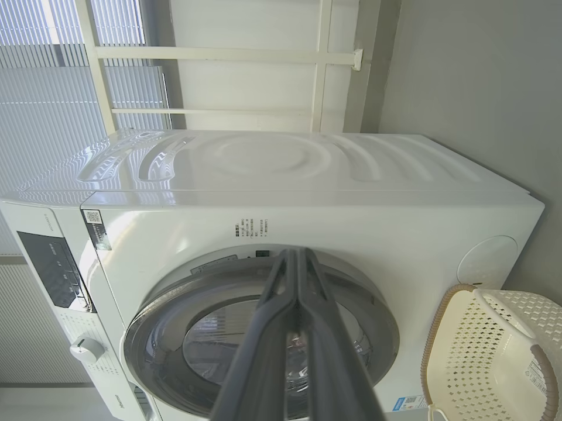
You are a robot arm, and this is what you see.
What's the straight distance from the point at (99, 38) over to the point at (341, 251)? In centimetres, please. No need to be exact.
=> My estimate is 97cm.
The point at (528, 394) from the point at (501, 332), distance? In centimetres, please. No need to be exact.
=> That's roughly 10cm.
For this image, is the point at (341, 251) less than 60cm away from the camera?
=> Yes
